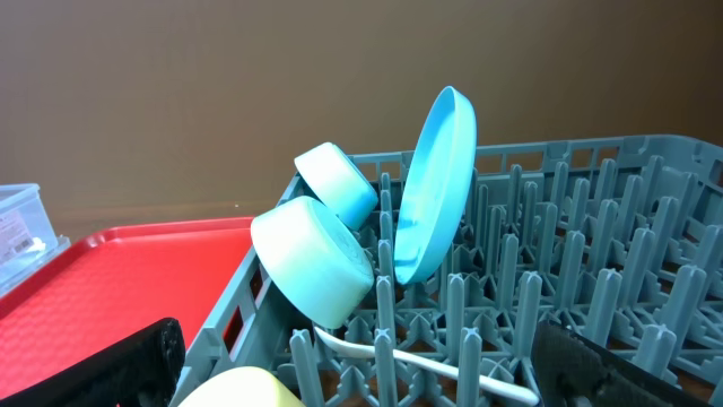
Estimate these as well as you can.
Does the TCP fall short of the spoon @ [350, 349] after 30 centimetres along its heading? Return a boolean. false
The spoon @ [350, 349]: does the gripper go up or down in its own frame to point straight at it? down
